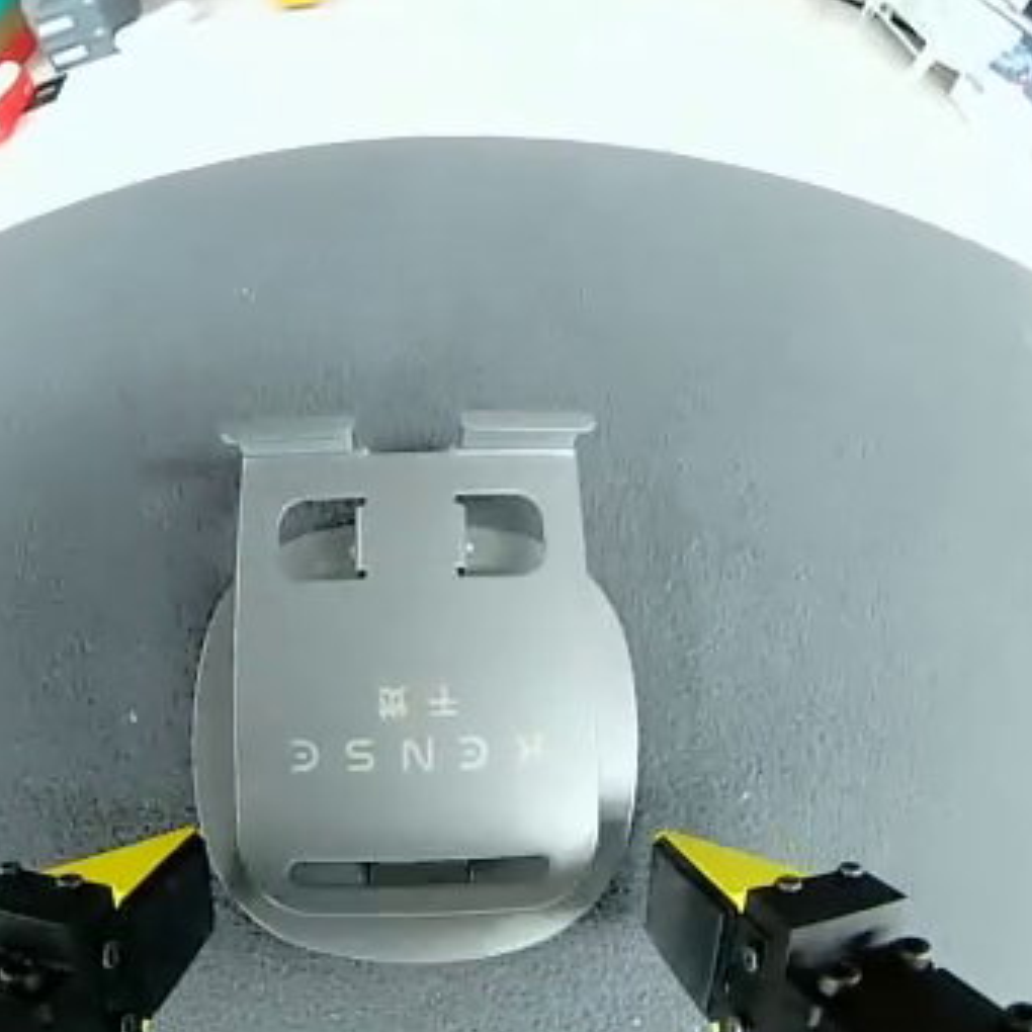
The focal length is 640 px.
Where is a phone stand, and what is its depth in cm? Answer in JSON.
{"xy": [414, 702], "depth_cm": 9.9}
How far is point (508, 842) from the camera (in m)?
0.095
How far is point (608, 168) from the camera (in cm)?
14.1
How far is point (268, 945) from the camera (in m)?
0.109
